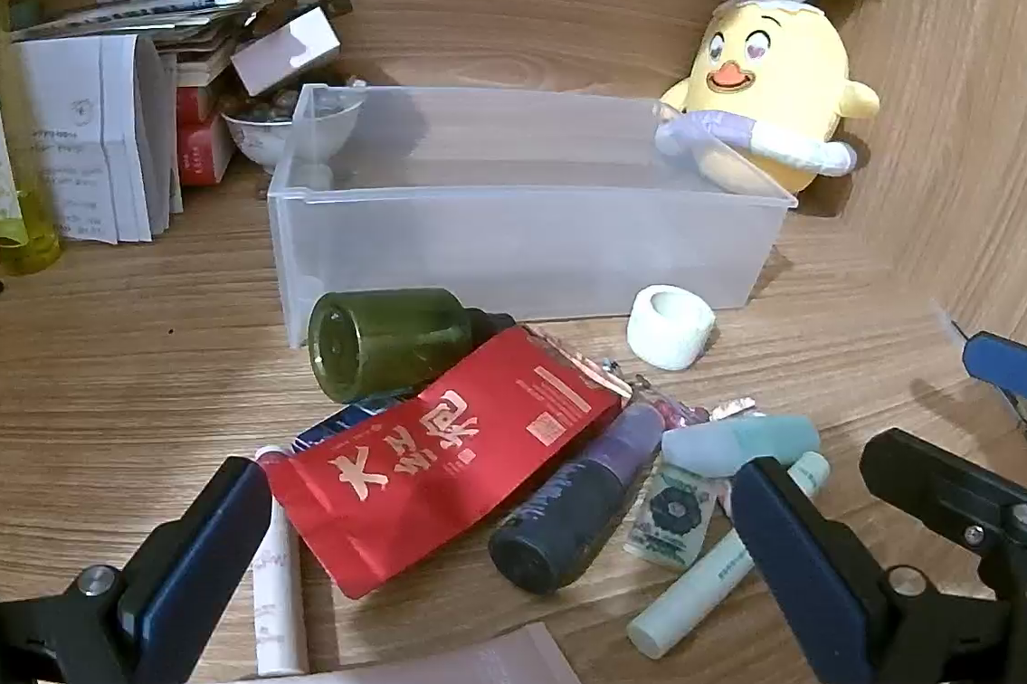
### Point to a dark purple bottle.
(584, 508)

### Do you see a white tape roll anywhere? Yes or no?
yes

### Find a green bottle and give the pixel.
(385, 343)

